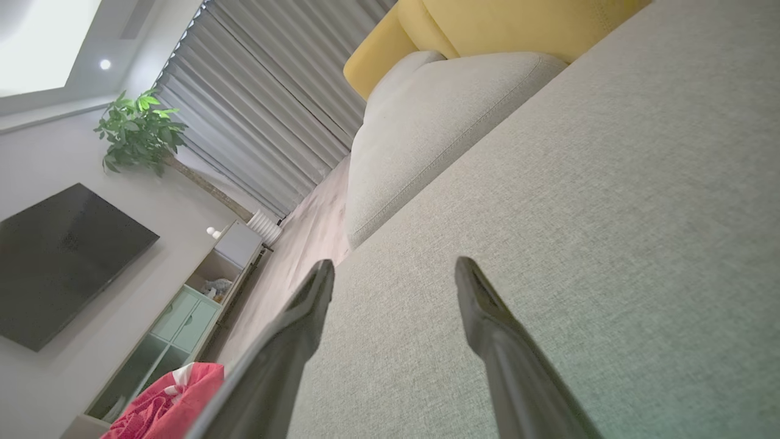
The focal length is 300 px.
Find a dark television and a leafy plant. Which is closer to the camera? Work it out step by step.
Dark television: pixel (61, 263), depth ~ 189.6 cm
Leafy plant: pixel (137, 128), depth ~ 259.7 cm
Compare the depths: 189.6 < 259.7
Answer: dark television
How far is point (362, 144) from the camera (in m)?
1.121
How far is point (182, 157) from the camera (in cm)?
343.0
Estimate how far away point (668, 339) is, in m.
0.125
